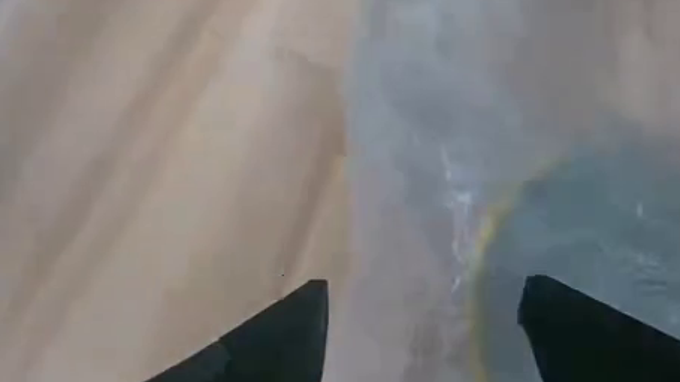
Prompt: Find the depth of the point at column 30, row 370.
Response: 6.6 inches

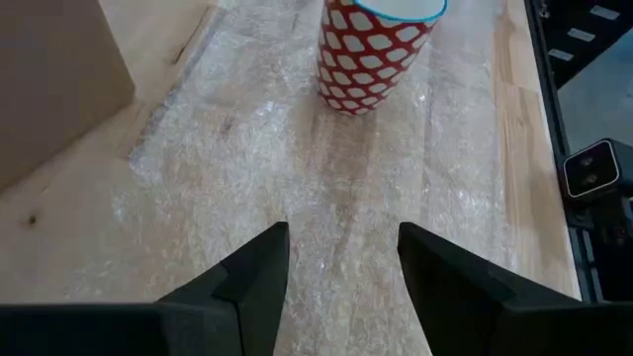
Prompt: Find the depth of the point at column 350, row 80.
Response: 9.8 inches

